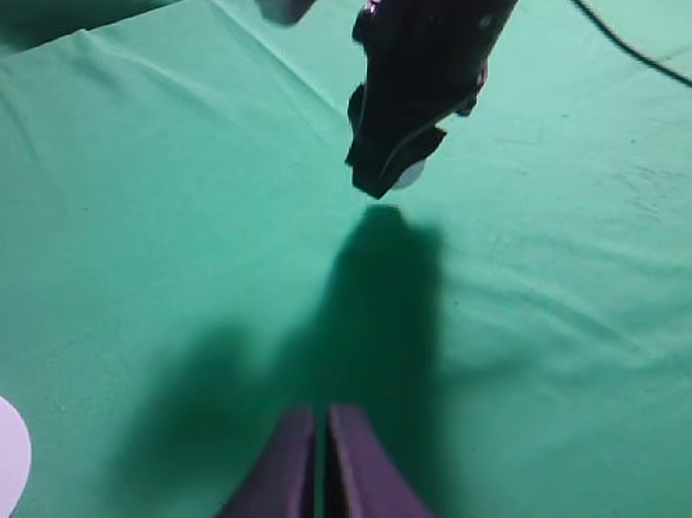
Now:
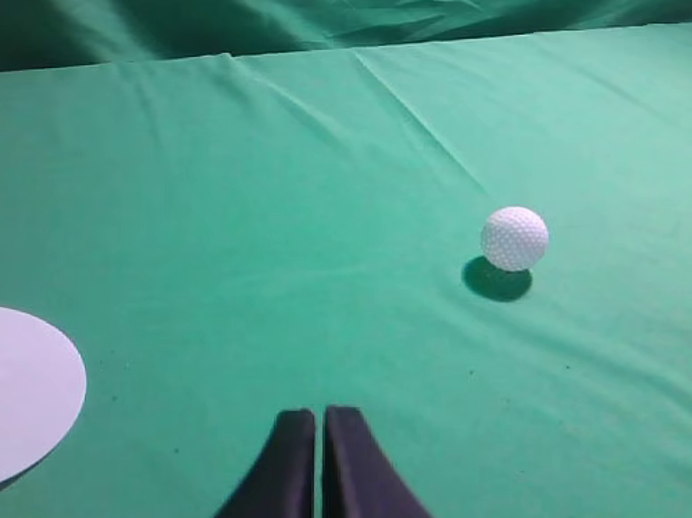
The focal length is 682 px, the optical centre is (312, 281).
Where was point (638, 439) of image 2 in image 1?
[523, 360]
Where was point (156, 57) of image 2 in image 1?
[10, 50]
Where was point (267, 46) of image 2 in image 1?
[122, 10]
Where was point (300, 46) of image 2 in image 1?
[156, 2]
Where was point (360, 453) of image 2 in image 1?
on the gripper
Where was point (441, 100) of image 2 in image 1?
[306, 37]
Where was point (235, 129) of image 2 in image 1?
[109, 121]
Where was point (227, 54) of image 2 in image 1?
[82, 31]
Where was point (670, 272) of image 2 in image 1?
[539, 182]
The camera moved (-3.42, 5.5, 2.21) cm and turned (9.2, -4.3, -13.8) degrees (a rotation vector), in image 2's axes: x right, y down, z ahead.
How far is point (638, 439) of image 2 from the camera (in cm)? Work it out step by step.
Same point in image 1: (523, 360)
Lens distortion: small
Without the rotation = (523, 360) rotated by (-9.2, 4.3, 13.8) degrees = (549, 535)
Shift in y = 535 - 439 = 96 px
Pixels from centre = 535 - 281 = 254 px
Depth = (focal length * move down - pixels from centre * move ahead) / shift = (682 * 5.5 - 254 * 2.21) / 96 = (3751 - 561.34) / 96 = 3189.66 / 96 = 33.2 cm
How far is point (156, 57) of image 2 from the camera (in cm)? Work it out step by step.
Same point in image 1: (10, 50)
Lens distortion: small
Without the rotation = (10, 50) rotated by (-9.2, 4.3, 13.8) degrees = (127, 116)
Shift in y = 116 - 57 = 59 px
Pixels from centre = 116 - 281 = -165 px
Depth = (focal length * move down - pixels from centre * move ahead) / shift = (682 * 5.5 - (-165) * 2.21) / 59 = (3751 - (-364.65)) / 59 = 4115.65 / 59 = 69.8 cm
